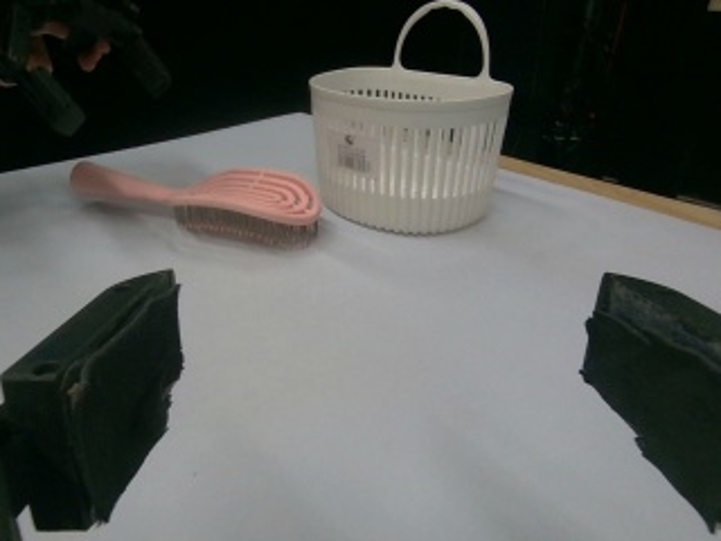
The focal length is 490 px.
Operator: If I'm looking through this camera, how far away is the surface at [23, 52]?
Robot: It's about 29 centimetres away.
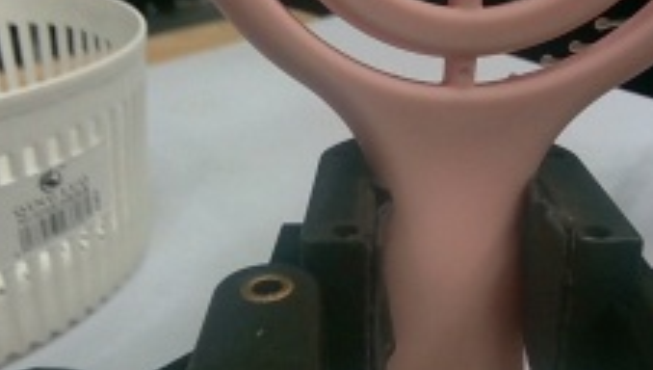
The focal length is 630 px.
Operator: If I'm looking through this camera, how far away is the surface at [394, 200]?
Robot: It's about 8 centimetres away.
